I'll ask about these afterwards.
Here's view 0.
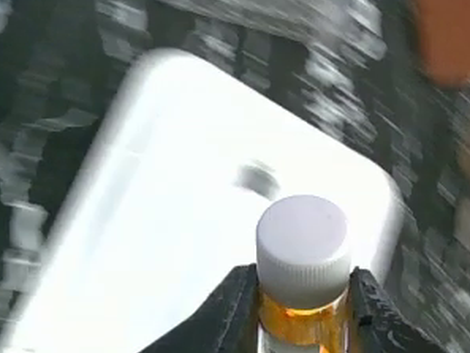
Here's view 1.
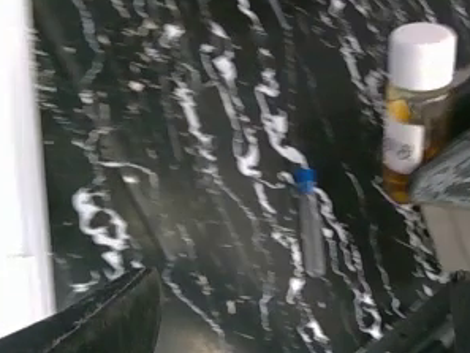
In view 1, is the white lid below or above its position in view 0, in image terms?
above
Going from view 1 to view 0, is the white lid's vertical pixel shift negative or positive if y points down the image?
positive
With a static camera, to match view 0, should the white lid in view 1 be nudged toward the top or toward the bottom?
toward the bottom
